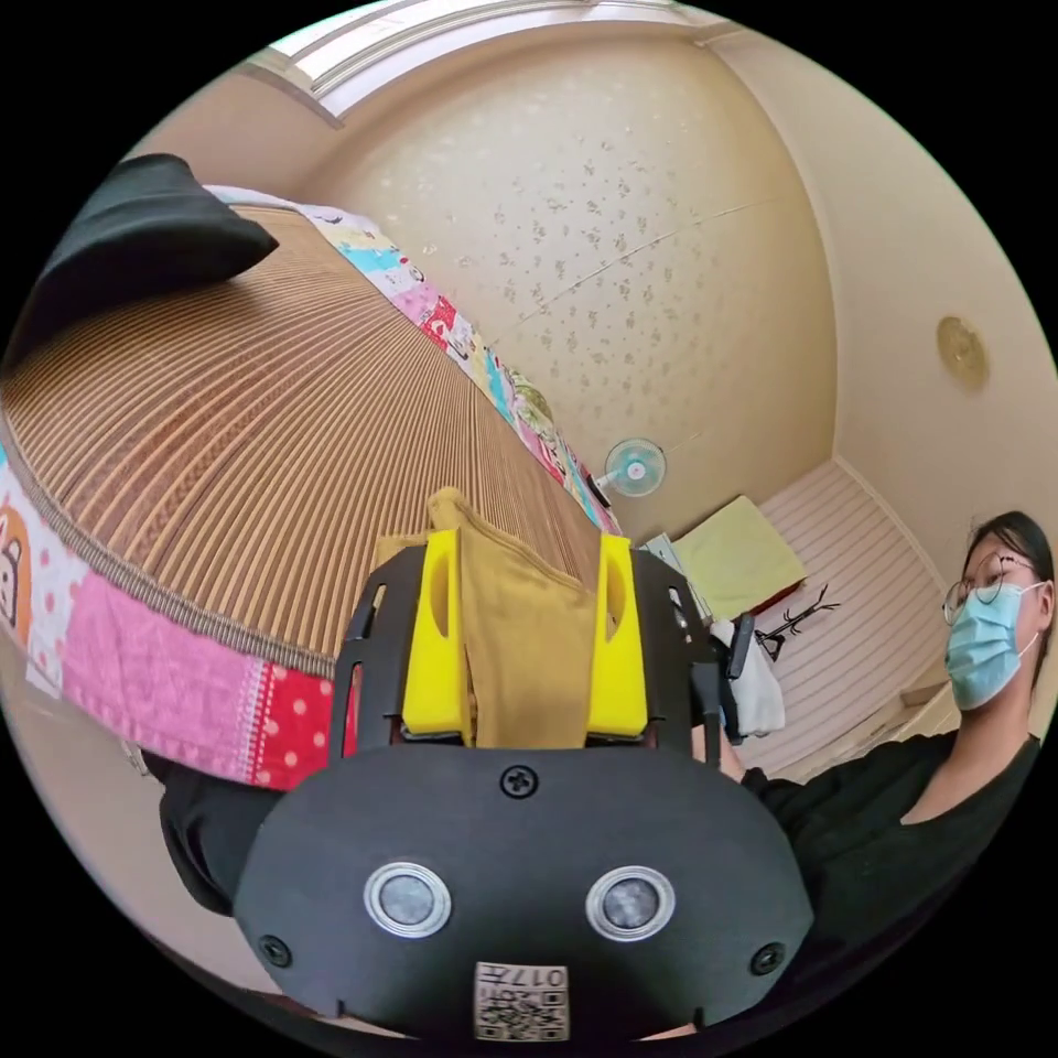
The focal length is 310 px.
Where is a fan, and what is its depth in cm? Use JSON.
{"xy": [634, 468], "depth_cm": 201.9}
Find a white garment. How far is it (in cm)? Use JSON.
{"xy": [758, 695], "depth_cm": 77.9}
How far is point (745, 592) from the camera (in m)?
2.422
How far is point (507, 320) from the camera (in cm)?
149.9
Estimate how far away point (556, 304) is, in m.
1.477
